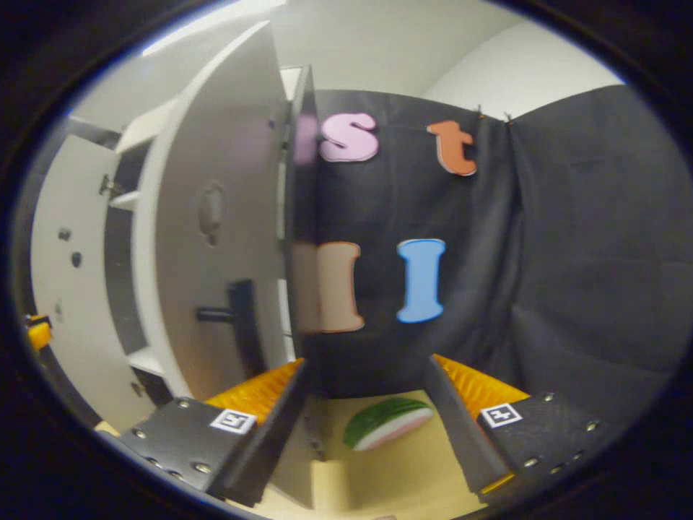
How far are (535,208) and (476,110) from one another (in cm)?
59.2

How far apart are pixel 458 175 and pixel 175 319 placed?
892 millimetres

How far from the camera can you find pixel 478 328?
762mm

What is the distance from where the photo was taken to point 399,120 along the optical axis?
697 mm

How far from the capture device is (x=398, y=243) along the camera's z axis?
0.724 meters

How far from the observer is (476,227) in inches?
29.32

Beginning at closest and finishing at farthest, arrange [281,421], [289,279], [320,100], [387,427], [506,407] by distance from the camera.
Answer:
[506,407] → [281,421] → [289,279] → [387,427] → [320,100]

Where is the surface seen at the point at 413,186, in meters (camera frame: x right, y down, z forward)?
(0.218, -0.278, 0.712)

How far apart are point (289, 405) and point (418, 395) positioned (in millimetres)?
889

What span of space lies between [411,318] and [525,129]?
3.496 ft

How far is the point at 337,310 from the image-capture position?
719 millimetres

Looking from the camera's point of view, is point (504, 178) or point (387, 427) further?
point (504, 178)

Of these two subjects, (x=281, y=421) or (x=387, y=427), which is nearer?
(x=281, y=421)

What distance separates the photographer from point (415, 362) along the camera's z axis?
76.7 cm

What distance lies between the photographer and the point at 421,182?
0.713 m

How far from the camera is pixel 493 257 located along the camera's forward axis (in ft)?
2.385

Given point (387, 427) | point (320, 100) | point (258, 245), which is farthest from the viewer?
point (320, 100)

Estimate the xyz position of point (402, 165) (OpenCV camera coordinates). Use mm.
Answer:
(183, -364, 703)

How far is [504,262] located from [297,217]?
0.798 meters

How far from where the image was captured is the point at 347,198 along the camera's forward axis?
696 millimetres

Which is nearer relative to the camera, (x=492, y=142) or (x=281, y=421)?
(x=281, y=421)

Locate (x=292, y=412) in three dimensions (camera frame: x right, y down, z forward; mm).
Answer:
(-31, 91, 96)

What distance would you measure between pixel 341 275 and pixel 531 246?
740 millimetres
